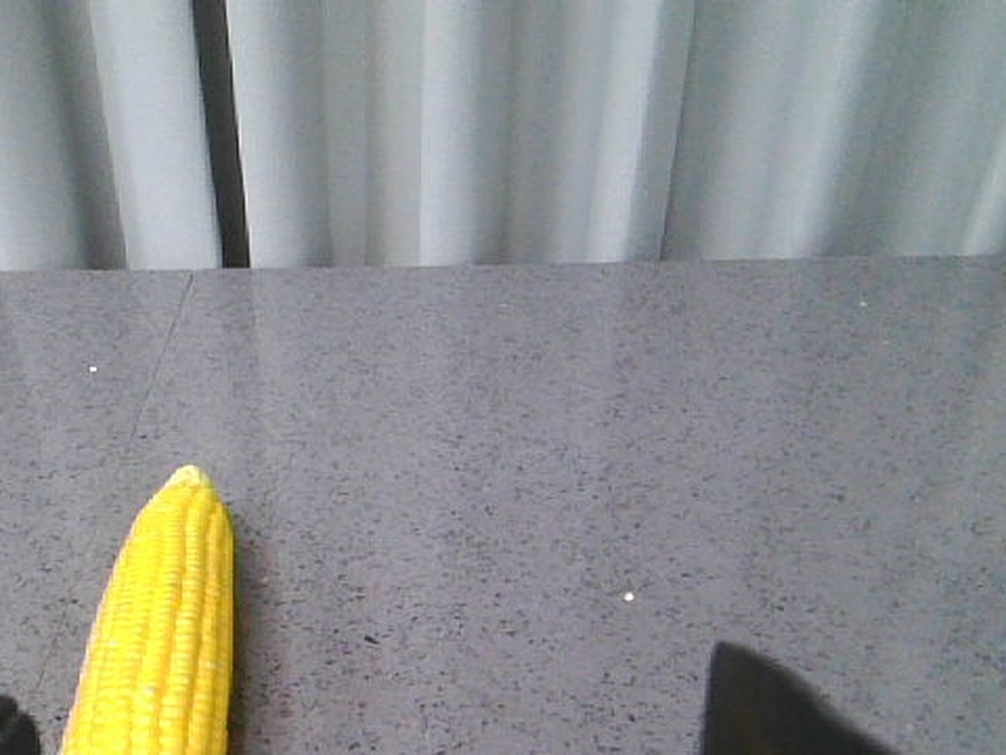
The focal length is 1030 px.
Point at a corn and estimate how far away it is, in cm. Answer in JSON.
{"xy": [143, 745], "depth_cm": 30.1}
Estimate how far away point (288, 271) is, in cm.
68.8
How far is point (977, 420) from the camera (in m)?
0.517
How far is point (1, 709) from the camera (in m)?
0.107
